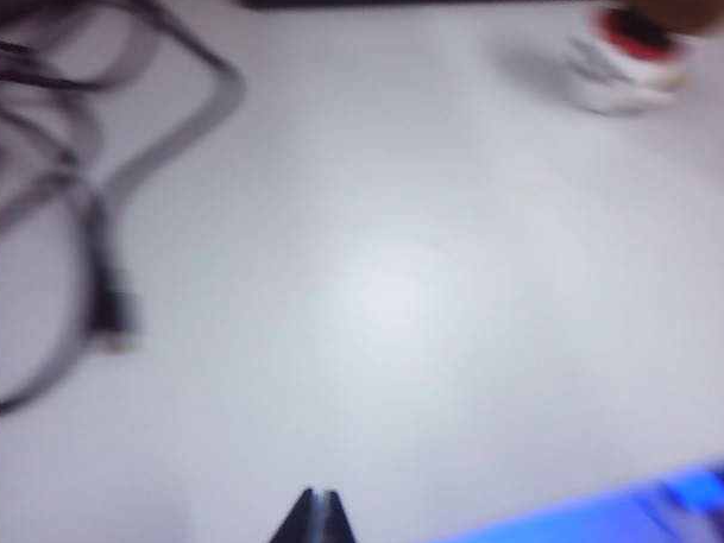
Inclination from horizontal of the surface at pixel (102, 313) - 0 deg
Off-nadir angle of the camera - 38 deg
